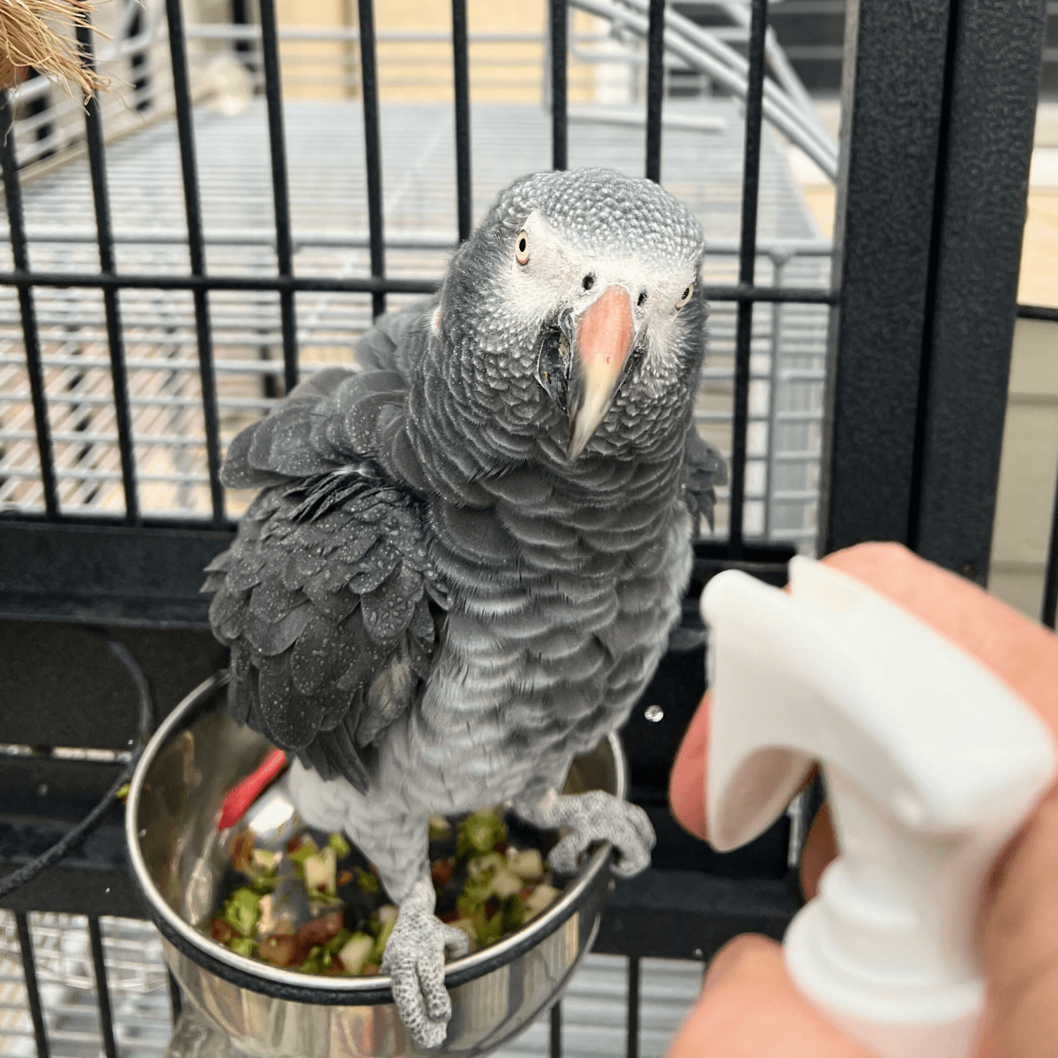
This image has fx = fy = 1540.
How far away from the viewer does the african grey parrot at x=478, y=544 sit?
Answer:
392 mm
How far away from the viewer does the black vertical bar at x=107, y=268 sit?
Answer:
457 mm
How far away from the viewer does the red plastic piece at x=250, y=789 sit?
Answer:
480 mm
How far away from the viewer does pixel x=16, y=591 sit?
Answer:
494 mm
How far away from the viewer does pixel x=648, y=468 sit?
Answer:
392 mm
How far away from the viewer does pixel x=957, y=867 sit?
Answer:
246 mm
